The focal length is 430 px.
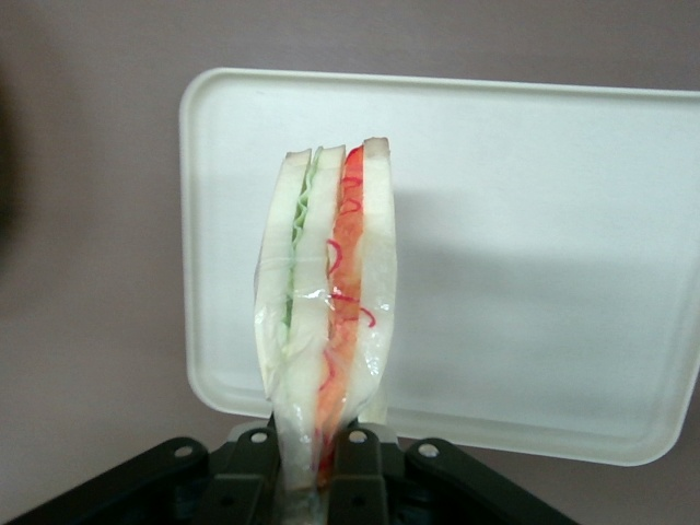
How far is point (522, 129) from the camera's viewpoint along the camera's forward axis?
28.3cm

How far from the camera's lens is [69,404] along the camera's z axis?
0.388 meters

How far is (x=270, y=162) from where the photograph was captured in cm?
30.9

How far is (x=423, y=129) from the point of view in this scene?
291 millimetres

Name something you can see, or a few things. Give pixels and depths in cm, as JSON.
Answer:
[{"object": "wrapped sandwich", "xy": [328, 317], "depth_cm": 12.8}]

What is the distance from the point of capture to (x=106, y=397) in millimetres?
380

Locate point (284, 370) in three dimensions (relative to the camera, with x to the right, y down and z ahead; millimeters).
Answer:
(-20, 30, 123)

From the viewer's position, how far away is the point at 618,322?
1.000 feet

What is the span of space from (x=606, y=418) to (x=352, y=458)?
29.9 centimetres

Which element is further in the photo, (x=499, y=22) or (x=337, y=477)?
(x=499, y=22)

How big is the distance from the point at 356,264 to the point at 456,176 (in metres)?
0.185

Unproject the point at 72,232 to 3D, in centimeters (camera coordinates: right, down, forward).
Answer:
(-22.9, -2.9, 34.4)

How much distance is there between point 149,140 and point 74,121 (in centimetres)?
6.1

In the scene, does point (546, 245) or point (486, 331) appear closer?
point (546, 245)

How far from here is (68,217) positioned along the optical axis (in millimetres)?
342

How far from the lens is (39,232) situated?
1.142 feet

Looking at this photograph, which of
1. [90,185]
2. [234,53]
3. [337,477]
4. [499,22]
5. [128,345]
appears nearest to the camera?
[337,477]

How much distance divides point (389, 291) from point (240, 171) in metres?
0.219
